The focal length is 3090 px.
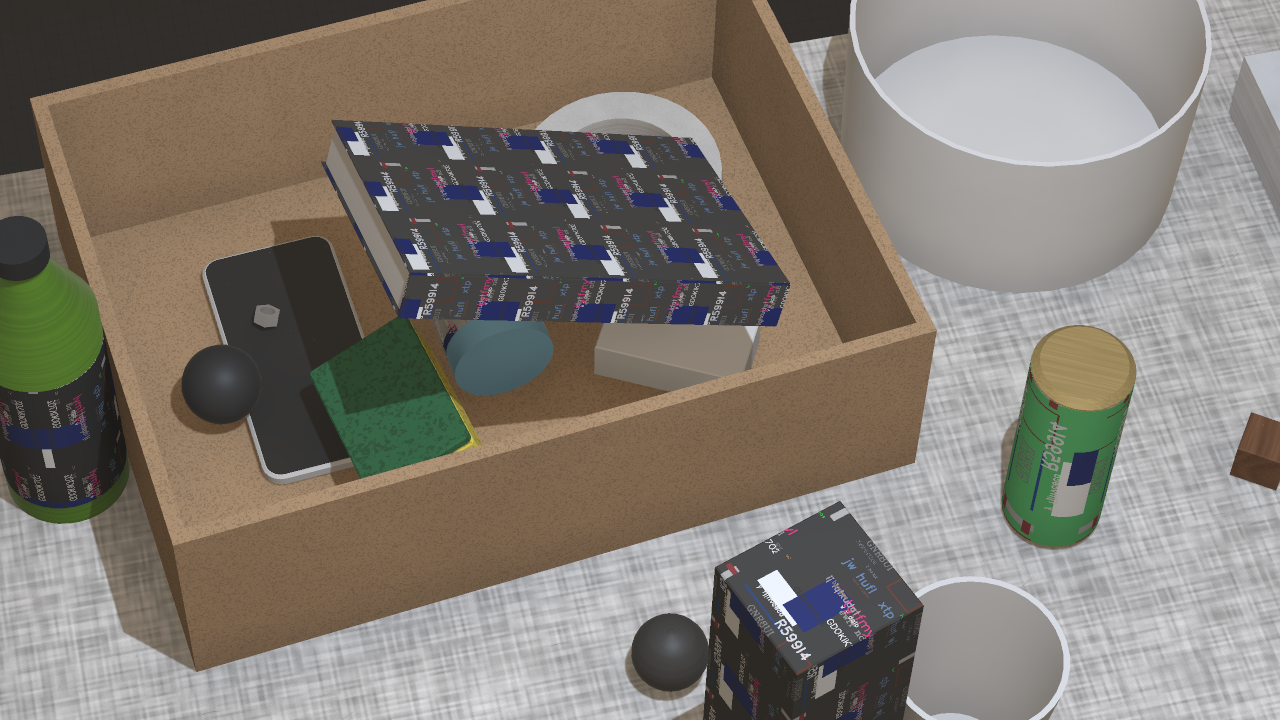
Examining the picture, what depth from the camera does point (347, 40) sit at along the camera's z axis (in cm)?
169.3

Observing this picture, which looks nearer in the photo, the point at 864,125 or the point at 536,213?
the point at 536,213

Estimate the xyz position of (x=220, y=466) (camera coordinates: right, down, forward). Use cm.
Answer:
(-22.5, 5.7, 165.7)

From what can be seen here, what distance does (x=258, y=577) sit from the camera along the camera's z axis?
5.042 ft

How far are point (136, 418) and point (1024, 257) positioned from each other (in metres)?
0.505

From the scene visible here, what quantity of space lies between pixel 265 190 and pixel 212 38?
1.316 m

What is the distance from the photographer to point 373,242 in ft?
5.018

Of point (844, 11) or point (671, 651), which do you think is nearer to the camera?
point (671, 651)

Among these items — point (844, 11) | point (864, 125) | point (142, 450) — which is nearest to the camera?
point (142, 450)

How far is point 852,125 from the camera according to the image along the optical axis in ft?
5.695

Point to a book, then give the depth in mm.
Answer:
(550,226), 1550 mm

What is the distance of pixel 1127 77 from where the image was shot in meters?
1.826

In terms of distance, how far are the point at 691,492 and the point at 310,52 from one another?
32.4cm

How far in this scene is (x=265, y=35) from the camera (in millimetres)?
3053

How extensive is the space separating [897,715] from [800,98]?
0.379m

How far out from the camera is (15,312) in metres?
1.510

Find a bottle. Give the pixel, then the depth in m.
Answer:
(54, 386), 1.540 m

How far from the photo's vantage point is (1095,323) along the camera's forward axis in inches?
68.14

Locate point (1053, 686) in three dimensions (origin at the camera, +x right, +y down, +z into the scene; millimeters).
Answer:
(199, 157, 1488)
